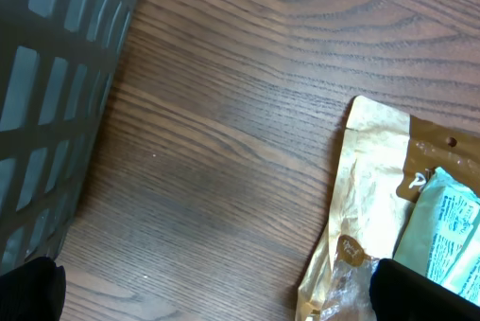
[request] Determine if the end effector, advanced 13 centimetres along its pointing direction, would still be short of the teal packet. Format: JSON
[reply] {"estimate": false}
[request] In which direction and by how much should the end effector translate sideways to align with the teal packet? (Unit: cm) No need to be exact. Format: JSON Positive means right.
[reply] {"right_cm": 16}
